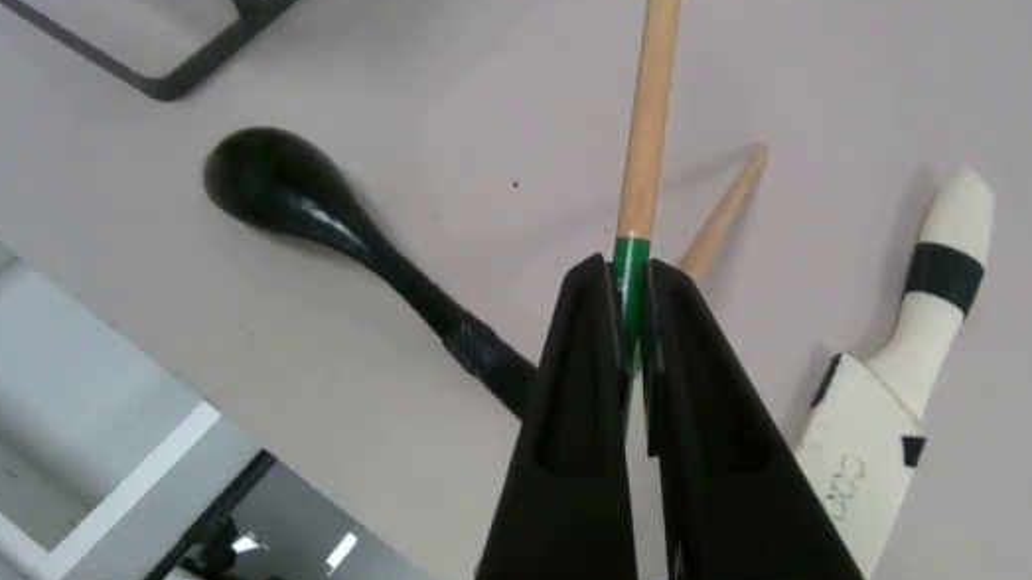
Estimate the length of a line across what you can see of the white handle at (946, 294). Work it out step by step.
Real size: about 2.8 cm
Edges: (909, 279), (969, 304)
Apparent size = sqrt((969 - 909)^2 + (304 - 279)^2) = 65 px
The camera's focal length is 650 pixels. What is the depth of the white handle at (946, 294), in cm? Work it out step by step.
Depth = focal length * real size / apparent size = 650 * 2.8 / 65 = 28.0 cm
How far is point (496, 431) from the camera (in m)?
0.240
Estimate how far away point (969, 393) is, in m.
0.290
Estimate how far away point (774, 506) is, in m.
0.078
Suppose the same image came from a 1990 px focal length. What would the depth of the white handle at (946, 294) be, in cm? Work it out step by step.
Depth = focal length * real size / apparent size = 1990 * 2.8 / 65 = 85.7 cm
